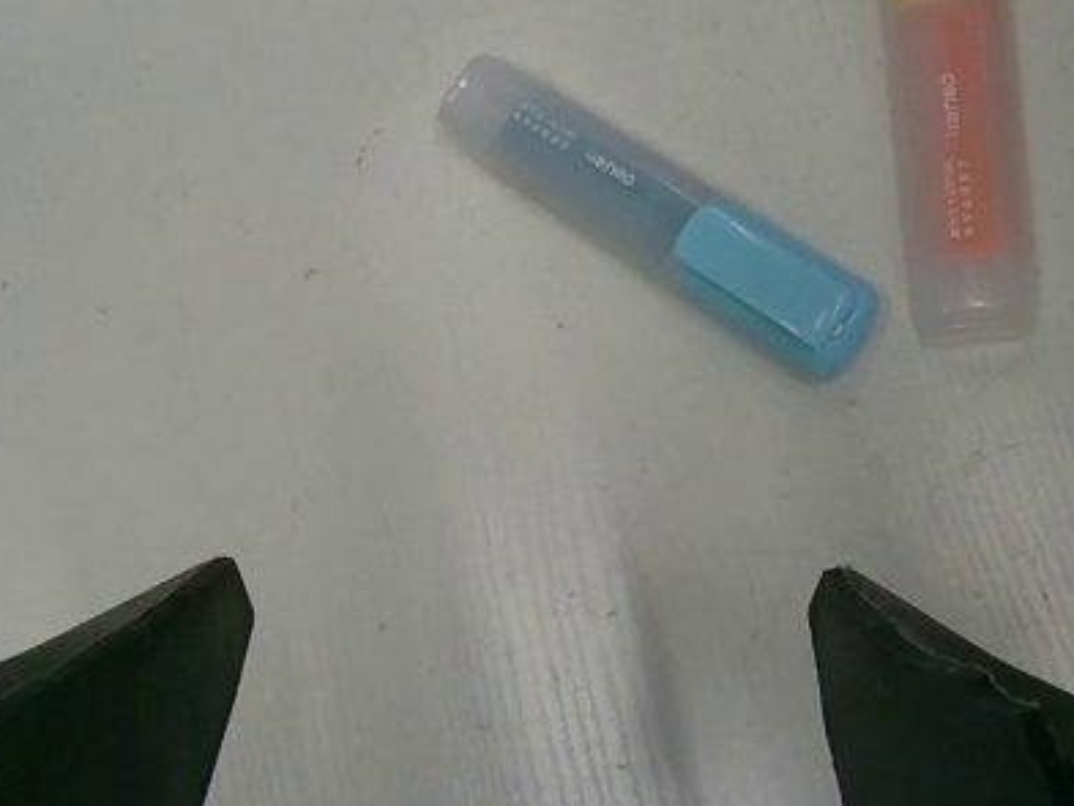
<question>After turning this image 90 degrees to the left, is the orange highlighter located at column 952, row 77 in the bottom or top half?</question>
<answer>top</answer>
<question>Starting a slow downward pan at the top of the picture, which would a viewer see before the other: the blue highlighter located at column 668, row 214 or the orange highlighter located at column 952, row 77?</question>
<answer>the orange highlighter</answer>
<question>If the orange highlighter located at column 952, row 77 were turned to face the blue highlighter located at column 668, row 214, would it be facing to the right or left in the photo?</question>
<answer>left</answer>
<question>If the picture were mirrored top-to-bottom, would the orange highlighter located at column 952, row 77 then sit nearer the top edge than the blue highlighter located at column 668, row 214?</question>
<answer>no</answer>
